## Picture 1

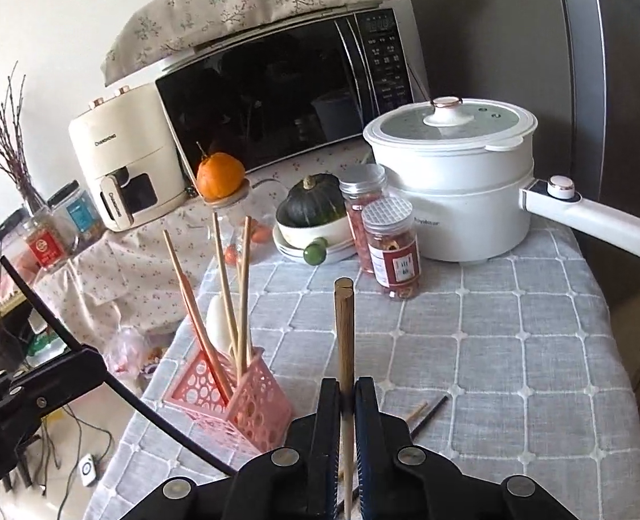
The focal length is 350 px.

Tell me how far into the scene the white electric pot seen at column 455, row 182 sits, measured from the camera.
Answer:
Around 0.367m.
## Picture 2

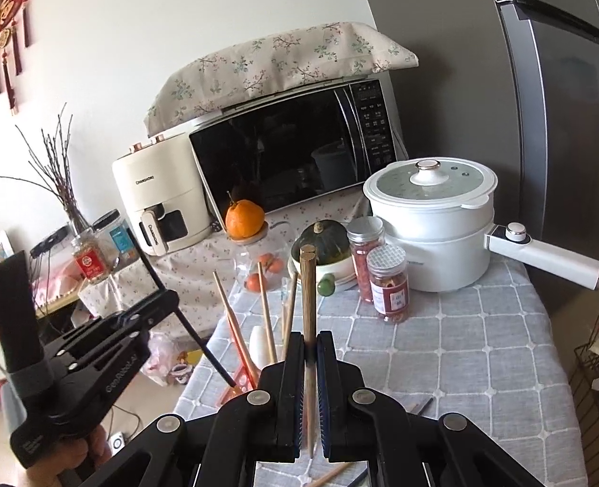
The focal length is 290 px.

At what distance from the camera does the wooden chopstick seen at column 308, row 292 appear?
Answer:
Roughly 0.128m.
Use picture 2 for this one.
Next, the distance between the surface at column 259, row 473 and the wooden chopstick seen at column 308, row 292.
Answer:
Approximately 0.307m.
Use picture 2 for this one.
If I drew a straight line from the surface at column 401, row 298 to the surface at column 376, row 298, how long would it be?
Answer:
Around 0.038m, point to point.
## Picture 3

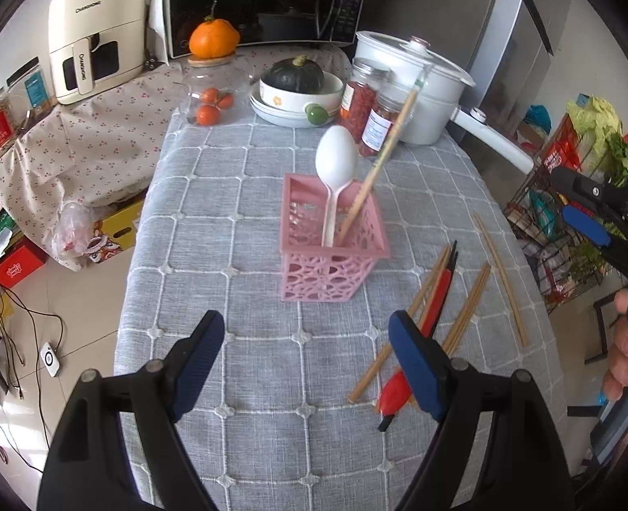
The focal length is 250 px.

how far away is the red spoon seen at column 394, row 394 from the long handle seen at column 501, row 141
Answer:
About 0.477m apart.
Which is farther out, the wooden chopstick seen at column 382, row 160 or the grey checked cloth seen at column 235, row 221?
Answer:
It's the grey checked cloth.
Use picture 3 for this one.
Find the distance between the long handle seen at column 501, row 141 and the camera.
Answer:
About 0.347m.
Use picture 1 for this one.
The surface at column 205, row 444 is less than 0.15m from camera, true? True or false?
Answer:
False
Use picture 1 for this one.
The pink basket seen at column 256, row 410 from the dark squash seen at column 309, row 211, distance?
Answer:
I get 0.302m.
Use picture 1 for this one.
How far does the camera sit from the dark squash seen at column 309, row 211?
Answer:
The camera is 0.510m from the dark squash seen at column 309, row 211.
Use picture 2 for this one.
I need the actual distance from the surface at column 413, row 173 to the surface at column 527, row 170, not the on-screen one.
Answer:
Roughly 0.250m.
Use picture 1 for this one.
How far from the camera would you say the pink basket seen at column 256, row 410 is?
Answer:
Maybe 0.291m.
